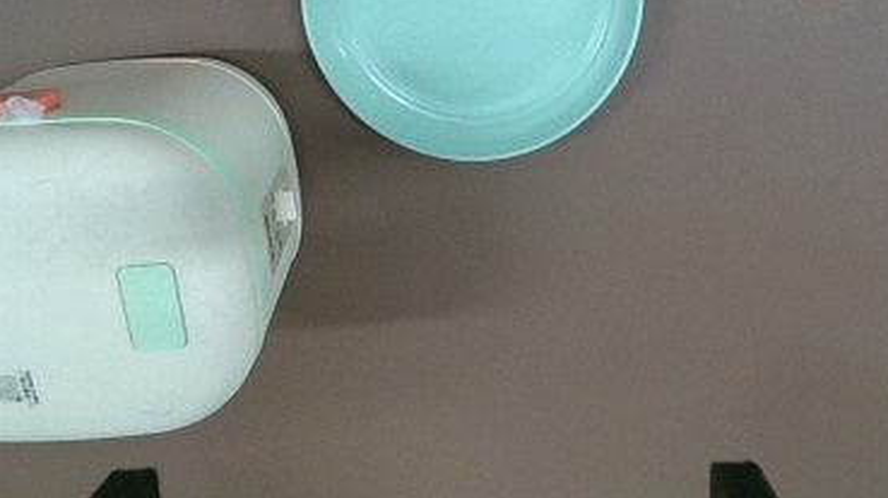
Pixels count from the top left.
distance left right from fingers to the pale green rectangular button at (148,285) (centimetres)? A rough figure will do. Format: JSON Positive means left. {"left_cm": 16}
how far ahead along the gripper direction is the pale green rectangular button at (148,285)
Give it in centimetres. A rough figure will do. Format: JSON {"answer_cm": 27}
